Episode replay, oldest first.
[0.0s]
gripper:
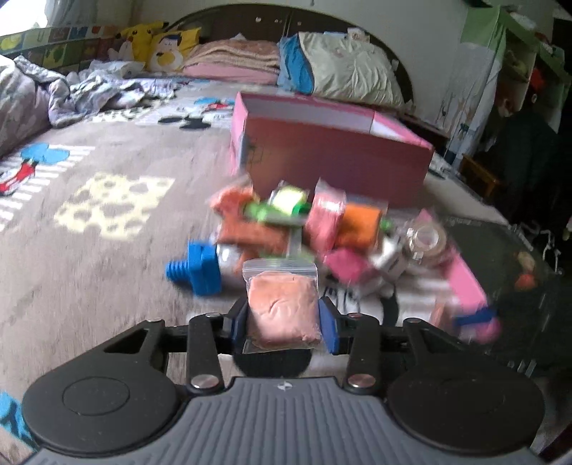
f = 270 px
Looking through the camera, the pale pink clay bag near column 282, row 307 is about 129 mm away.
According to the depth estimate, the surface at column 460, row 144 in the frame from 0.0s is 1502 mm from the camera.
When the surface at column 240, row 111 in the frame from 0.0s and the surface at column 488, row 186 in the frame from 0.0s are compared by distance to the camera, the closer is the surface at column 240, row 111 in the frame from 0.0s.
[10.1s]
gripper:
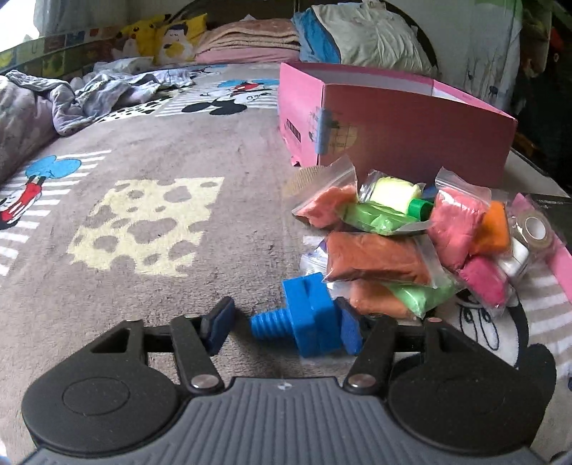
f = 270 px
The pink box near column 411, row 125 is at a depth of 210 mm.
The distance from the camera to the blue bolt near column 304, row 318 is 126 mm.
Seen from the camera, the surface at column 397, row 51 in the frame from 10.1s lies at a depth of 969 mm.
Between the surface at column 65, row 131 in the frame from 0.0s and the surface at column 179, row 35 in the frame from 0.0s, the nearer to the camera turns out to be the surface at column 65, row 131 in the frame from 0.0s.
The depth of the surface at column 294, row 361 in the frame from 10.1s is 139 mm.
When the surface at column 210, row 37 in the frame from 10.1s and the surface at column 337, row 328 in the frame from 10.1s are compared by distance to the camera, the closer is the surface at column 337, row 328 in the frame from 10.1s.
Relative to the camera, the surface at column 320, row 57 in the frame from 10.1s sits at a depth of 980 mm.
